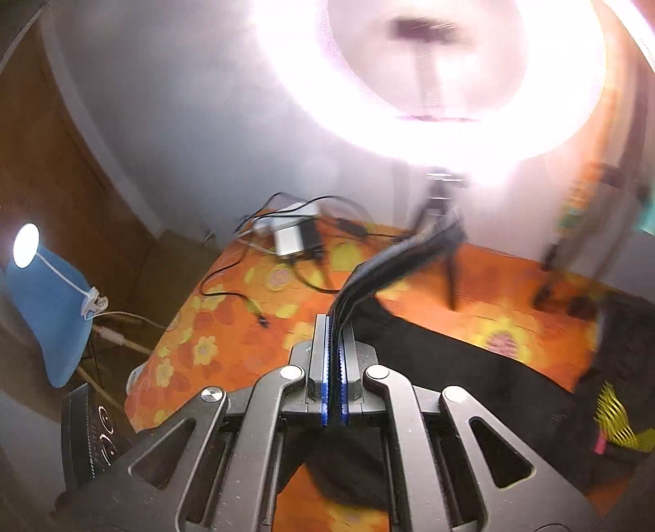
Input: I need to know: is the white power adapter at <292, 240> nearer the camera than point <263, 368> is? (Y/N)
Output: N.
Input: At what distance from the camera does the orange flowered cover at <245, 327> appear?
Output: 417 millimeters.
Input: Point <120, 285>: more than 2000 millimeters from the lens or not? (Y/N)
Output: N.
